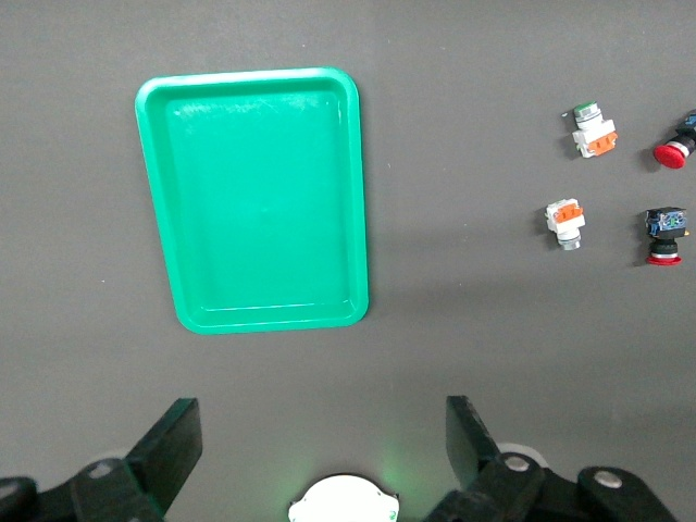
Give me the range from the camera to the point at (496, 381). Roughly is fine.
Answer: 65 cm, roughly.
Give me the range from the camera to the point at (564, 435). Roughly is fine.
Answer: 69 cm, roughly.
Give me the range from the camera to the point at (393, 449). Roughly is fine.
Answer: 69 cm, roughly.
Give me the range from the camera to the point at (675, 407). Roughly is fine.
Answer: 67 cm, roughly.
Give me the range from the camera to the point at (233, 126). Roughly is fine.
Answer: 52 cm, roughly.
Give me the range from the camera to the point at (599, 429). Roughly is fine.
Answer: 68 cm, roughly.
